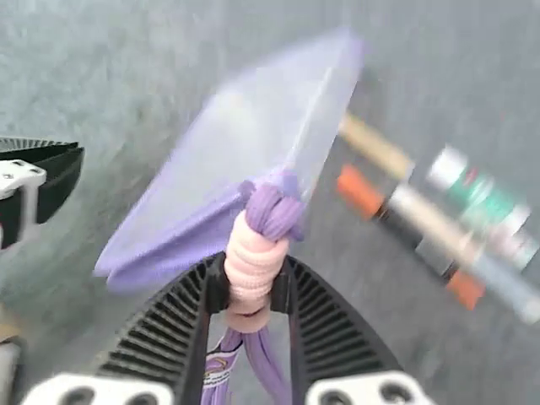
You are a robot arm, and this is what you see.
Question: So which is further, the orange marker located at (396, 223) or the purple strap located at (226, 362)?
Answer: the orange marker

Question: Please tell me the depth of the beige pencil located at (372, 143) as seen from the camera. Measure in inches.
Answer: 12.6 in

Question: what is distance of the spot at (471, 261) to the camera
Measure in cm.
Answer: 29.3 cm

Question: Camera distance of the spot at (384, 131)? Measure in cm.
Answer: 32.5 cm

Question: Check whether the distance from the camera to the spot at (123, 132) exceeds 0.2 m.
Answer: yep

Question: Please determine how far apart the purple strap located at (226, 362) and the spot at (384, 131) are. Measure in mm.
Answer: 248 mm

